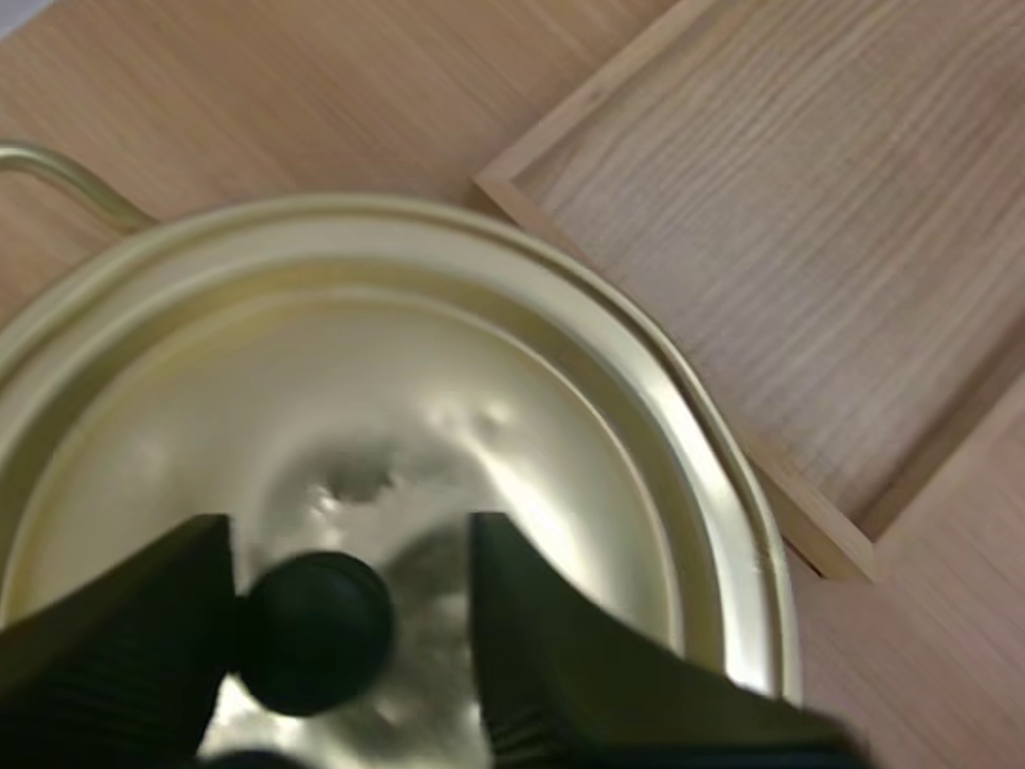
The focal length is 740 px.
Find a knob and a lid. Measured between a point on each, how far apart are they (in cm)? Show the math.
Knob: pixel (316, 627), depth ≈ 11.9 cm
Lid: pixel (380, 363), depth ≈ 15.7 cm
Offset across the image ≈ 4.3 cm
Depth offset = 15.7 - 11.9 = 3.8 cm
Straight-line distance = √(offset across the image² + depth offset²) = √(4.3² + 3.8²) = 5.7 cm
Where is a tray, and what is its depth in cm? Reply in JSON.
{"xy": [800, 171], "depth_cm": 24.2}
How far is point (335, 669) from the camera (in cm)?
11.9
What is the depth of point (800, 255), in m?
0.236
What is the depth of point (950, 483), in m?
0.209
